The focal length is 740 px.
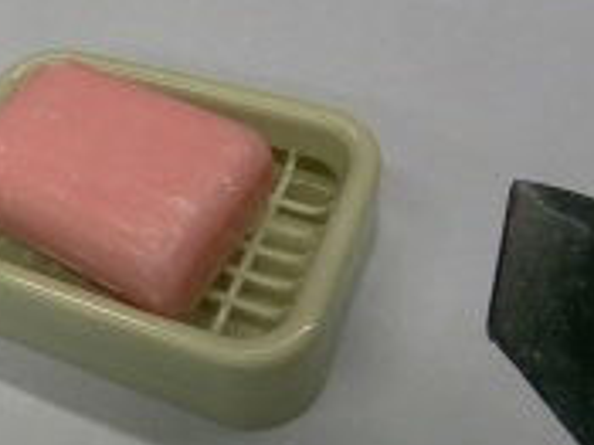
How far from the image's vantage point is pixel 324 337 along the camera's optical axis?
18.0 cm

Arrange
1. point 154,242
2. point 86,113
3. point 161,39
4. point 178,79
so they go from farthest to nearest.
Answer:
point 161,39 > point 178,79 > point 86,113 > point 154,242

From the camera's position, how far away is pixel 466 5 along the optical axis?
0.289 meters

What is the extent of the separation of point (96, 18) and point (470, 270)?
6.90 inches

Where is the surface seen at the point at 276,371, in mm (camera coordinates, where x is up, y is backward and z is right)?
(-34, -170, -5)

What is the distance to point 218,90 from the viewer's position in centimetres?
21.7

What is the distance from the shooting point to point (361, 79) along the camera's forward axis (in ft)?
0.872

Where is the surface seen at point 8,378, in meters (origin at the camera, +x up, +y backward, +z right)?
(-0.043, -0.195, -0.080)

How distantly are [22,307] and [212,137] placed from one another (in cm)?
6.6

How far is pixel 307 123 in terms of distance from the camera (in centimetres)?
21.1

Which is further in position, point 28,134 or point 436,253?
point 436,253

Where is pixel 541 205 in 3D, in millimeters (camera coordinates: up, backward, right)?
(2, -97, 29)

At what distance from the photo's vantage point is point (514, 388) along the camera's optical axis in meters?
0.199

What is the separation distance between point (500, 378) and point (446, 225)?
1.91 inches

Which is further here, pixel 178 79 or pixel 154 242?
pixel 178 79

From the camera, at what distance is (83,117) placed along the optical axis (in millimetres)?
191

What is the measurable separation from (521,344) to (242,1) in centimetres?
22.3

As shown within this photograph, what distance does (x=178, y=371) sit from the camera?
0.176 metres

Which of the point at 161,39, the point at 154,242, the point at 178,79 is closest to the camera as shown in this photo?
the point at 154,242

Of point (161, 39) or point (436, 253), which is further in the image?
point (161, 39)

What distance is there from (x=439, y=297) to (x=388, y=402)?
0.115 ft

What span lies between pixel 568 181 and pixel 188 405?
0.134 m

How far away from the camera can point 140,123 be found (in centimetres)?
19.0
